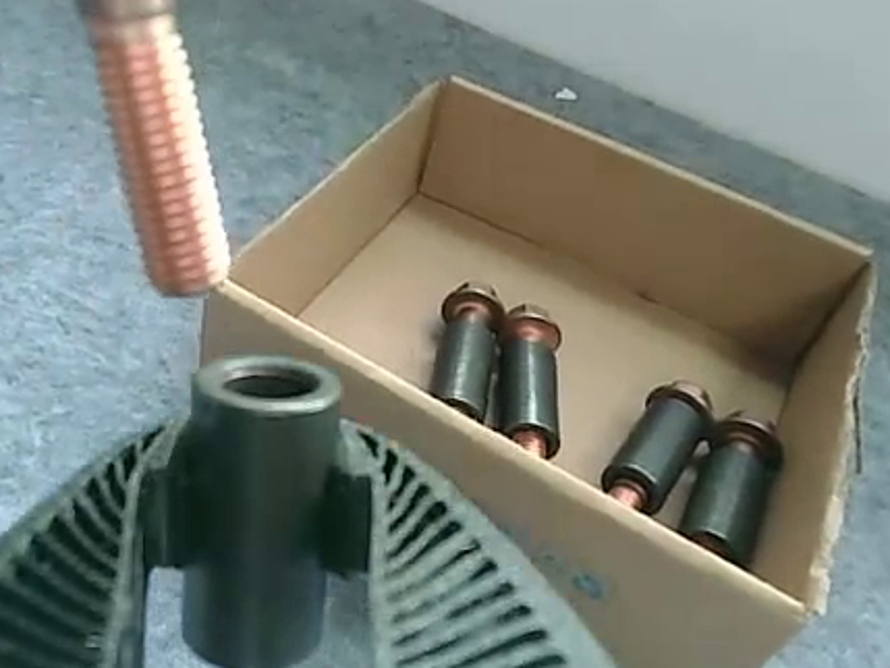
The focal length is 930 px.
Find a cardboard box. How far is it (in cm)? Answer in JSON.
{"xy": [671, 276], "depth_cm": 33.1}
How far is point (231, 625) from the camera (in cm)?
11.4
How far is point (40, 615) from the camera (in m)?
0.087
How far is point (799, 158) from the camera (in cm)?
43.3
